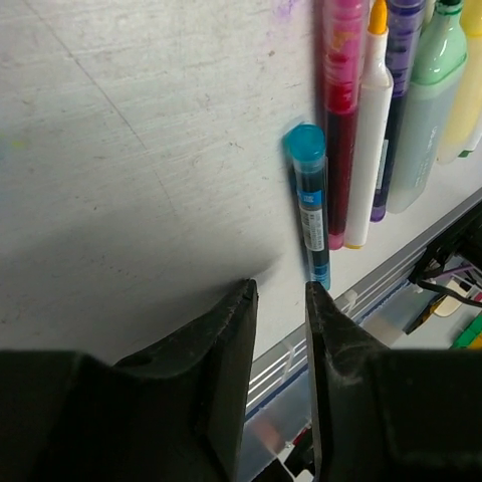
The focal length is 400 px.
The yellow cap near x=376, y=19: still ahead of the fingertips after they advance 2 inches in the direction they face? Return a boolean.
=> false
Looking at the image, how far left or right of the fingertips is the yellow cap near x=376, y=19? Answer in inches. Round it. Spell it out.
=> one inch right
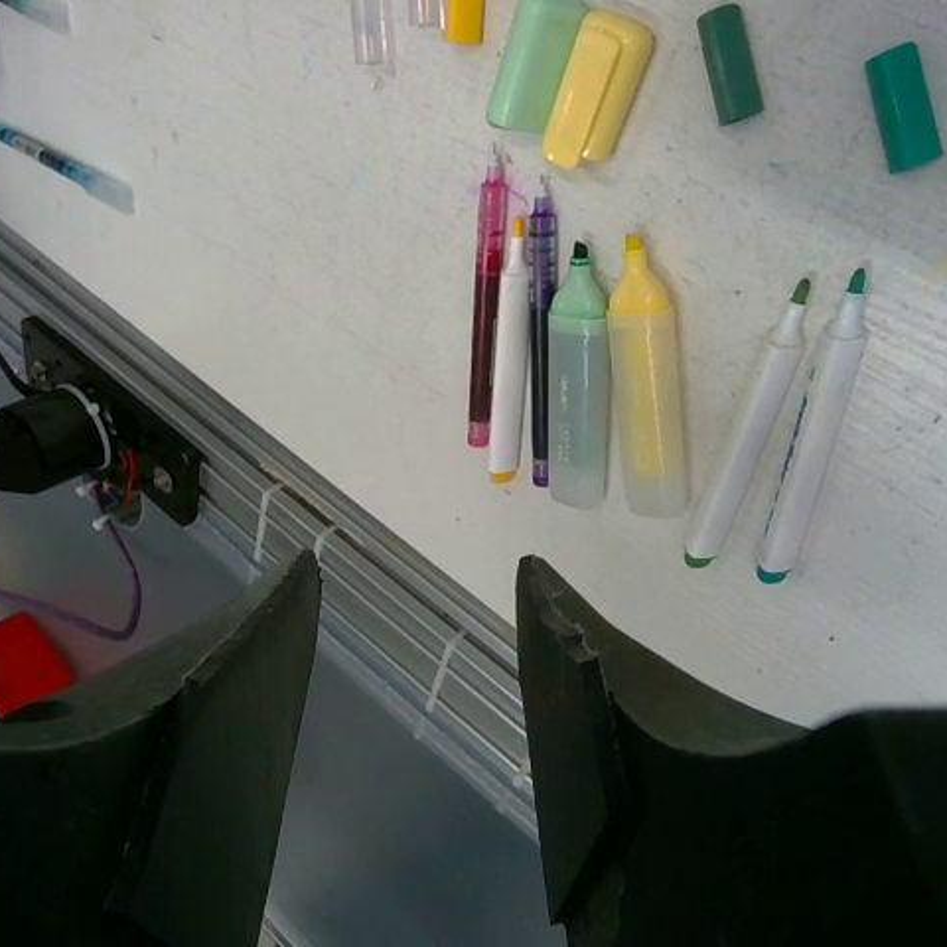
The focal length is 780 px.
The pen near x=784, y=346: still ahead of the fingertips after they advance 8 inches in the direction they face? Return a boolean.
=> false
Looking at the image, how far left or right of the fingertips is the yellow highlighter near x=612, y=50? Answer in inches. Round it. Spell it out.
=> two inches right
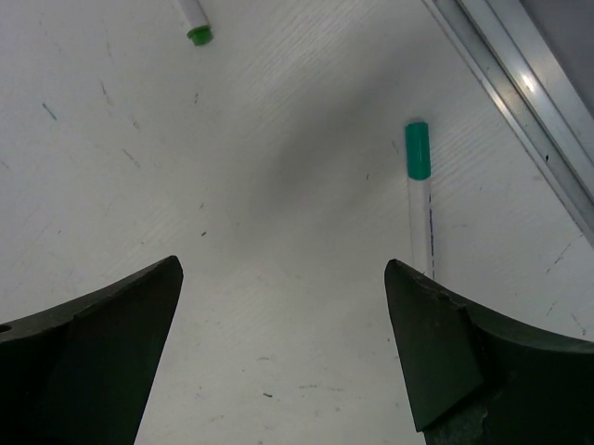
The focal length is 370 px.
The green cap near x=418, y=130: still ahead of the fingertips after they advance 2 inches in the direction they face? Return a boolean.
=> true
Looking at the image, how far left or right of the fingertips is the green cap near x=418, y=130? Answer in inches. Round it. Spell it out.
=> three inches right
